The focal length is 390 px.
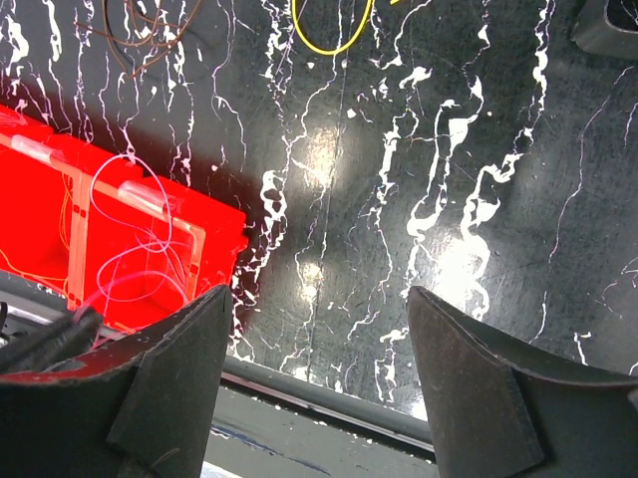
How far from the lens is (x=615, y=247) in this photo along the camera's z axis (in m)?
0.264

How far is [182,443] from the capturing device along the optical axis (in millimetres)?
97

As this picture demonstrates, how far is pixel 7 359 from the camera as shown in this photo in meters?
0.194

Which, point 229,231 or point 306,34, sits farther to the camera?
point 229,231

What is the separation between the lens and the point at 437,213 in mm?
299

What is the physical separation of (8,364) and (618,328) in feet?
1.248

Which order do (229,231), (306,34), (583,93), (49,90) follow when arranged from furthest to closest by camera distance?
(49,90) → (229,231) → (306,34) → (583,93)

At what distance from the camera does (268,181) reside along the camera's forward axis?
341 mm

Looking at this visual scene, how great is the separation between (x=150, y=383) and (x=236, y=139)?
29.0 cm

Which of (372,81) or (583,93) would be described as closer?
(583,93)

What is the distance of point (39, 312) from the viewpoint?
1.671 feet

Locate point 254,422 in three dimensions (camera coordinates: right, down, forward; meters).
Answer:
(-0.075, 0.197, 0.427)

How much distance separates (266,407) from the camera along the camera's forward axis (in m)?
0.416

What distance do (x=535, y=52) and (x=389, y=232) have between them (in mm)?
157

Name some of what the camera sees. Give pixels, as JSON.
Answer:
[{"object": "dark wire", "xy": [151, 30]}]

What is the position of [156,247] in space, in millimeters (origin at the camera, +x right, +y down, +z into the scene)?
(-170, 4, 397)

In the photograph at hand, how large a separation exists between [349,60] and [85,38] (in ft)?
0.862

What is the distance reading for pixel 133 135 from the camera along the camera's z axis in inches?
14.88
